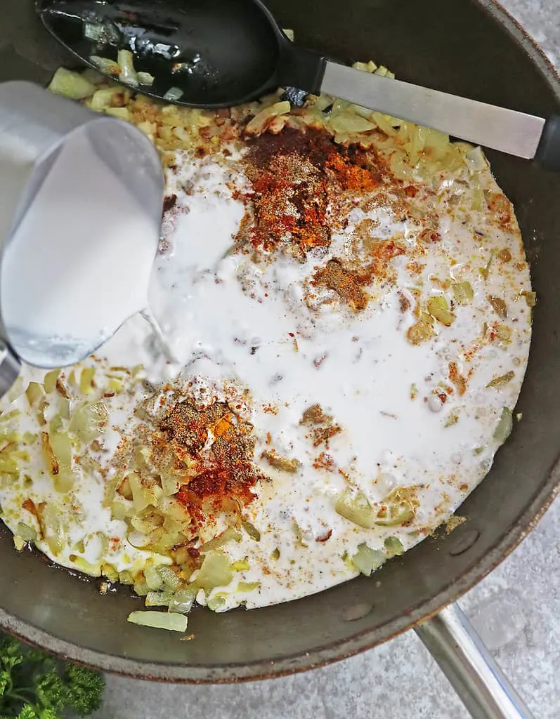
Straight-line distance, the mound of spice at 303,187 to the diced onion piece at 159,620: 18.6 cm.
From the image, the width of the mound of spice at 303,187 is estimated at 6.8 cm.
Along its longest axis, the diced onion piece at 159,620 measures 2.4 cm.
